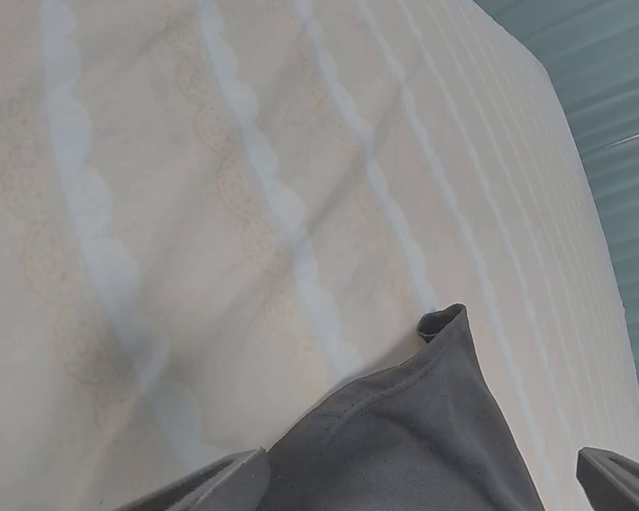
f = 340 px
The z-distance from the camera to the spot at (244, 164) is 0.16 meters.
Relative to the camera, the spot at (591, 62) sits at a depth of 0.96 meters.
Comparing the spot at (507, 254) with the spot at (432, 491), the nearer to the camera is the spot at (432, 491).
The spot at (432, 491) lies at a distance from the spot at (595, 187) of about 1.44 meters.
